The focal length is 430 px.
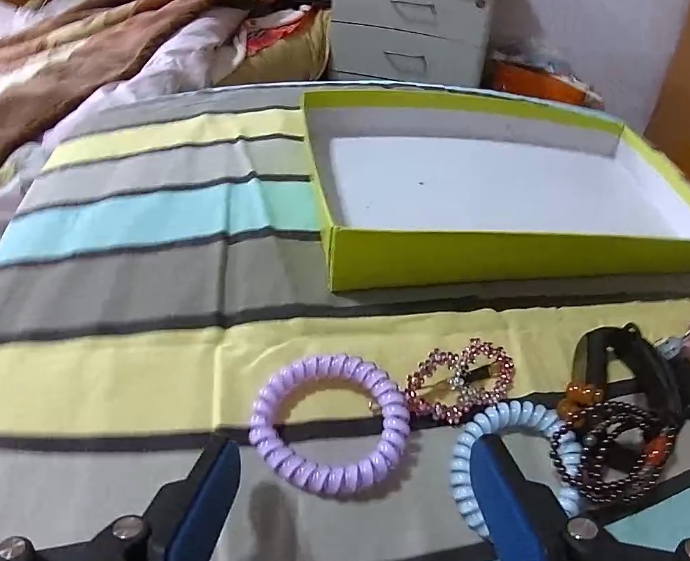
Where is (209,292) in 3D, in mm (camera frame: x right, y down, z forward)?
(-59, 5, 180)

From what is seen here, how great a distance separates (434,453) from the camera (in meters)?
0.137

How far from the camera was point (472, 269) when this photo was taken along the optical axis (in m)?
0.185

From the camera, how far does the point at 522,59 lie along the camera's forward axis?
113.3cm

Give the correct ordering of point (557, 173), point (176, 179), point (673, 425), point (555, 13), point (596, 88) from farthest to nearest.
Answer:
point (596, 88)
point (555, 13)
point (557, 173)
point (176, 179)
point (673, 425)

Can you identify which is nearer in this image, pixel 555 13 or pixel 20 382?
pixel 20 382

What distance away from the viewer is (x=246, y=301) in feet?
0.583

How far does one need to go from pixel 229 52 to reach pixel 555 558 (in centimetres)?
89.6

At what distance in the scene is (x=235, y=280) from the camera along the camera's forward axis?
18.5 centimetres

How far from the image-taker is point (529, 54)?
1131 mm

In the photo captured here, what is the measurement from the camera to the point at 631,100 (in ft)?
3.776

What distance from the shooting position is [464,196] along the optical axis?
0.790ft

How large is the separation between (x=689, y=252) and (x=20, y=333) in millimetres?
369

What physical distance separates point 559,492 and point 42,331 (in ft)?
0.736

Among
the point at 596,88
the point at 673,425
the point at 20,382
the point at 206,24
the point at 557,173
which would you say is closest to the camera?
the point at 673,425

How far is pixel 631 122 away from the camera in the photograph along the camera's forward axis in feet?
3.938

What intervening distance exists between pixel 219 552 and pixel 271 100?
315 millimetres

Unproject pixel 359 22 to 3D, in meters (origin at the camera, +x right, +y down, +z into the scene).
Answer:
(0.032, -0.635, 0.916)

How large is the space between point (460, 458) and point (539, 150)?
0.857 feet

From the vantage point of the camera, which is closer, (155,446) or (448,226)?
(155,446)

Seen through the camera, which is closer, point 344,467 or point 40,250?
point 344,467

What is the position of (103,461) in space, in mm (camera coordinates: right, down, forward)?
(-86, 61, 123)

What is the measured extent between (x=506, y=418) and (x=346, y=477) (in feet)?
0.202
